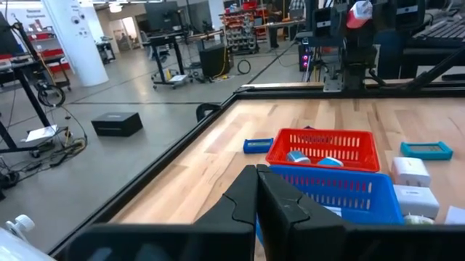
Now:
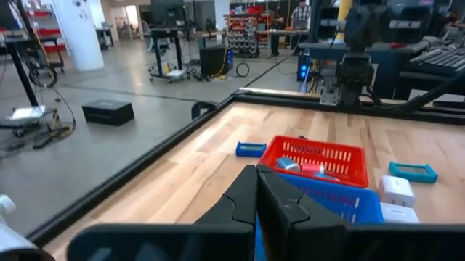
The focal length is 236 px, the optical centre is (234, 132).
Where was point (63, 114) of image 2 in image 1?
[74, 130]
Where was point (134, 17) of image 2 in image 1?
[131, 27]
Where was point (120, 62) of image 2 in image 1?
[123, 74]
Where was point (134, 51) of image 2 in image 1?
[136, 61]
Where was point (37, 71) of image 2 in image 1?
[45, 92]
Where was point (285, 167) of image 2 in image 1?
[294, 159]
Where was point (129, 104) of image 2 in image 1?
[136, 114]
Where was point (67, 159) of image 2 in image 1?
[83, 173]
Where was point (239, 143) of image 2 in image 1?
[246, 141]
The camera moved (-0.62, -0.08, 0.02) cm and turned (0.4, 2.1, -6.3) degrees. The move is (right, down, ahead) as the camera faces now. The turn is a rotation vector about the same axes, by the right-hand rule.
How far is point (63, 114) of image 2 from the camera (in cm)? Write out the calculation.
Match in image 1: (74, 130)
Lens distortion: small
Without the rotation = (74, 130) rotated by (-0.4, -2.1, 6.3) degrees = (62, 113)
Disparity in x = 62 − 63 = -1 px, too small to triangulate
Depth ≈ 322.5 cm
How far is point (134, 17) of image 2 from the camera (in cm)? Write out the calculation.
Match in image 1: (131, 27)
Lens distortion: small
Without the rotation = (131, 27) rotated by (-0.4, -2.1, 6.3) degrees = (133, 16)
Disparity in x = 133 − 134 = -1 px, too small to triangulate
Depth ≈ 551.8 cm
